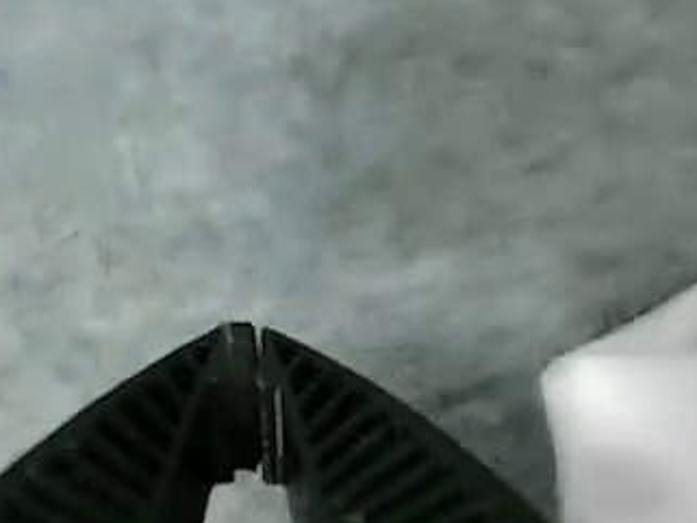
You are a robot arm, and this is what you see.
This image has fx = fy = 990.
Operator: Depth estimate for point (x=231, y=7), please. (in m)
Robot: 0.132 metres
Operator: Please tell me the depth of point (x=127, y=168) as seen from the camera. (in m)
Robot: 0.138 metres
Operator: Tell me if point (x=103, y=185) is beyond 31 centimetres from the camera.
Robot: No
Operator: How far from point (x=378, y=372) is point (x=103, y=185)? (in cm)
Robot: 4.9 centimetres
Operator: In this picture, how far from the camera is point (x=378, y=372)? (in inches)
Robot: 5.9 inches
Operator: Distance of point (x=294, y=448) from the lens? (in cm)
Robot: 10.7 centimetres
